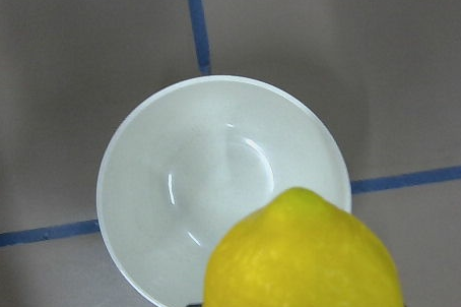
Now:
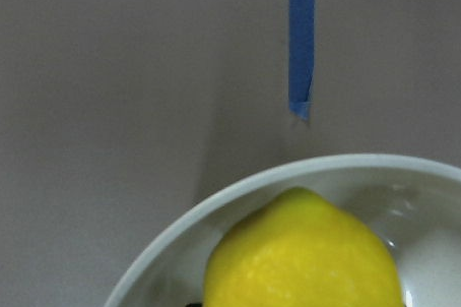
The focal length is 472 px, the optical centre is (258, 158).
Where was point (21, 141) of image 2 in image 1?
[59, 107]
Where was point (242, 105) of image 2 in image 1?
[173, 72]
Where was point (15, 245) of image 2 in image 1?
[62, 164]
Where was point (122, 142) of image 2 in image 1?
[112, 100]
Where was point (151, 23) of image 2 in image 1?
[119, 34]
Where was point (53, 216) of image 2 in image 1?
[80, 145]
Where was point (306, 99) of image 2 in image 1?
[207, 64]
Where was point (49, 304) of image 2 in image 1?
[84, 196]
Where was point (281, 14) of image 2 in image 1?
[186, 20]
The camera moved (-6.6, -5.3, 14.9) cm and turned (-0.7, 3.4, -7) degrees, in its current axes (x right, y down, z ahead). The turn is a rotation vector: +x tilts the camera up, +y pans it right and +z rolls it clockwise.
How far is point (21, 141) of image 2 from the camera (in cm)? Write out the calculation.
Match in image 1: (59, 107)
Lens distortion: small
Corrected for the turn = (59, 107) rotated by (0.7, -3.4, 7) degrees = (33, 73)
Disparity in y = 73 − 141 = -68 px
Pixels from centre = 73 − 158 = -85 px
Depth = (focal length × move down − pixels from centre × move ahead) / disparity = (472 × (-5.3) − (-85) × 14.9) / (-68) = (-2501.6 − (-1266.5)) / (-68) = -1235.1 / (-68) = 18.2 cm
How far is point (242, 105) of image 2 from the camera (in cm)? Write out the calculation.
Match in image 1: (173, 72)
Lens distortion: small
Corrected for the turn = (173, 72) rotated by (0.7, -3.4, 7) degrees = (155, 53)
Disparity in x = 155 − 242 = -87 px
Pixels from centre = 155 − 258 = -103 px
Depth = (focal length × move right − pixels from centre × move ahead) / disparity = (472 × (-6.6) − (-103) × 14.9) / (-87) = (-3115.2 − (-1534.7)) / (-87) = -1580.5 / (-87) = 18.2 cm
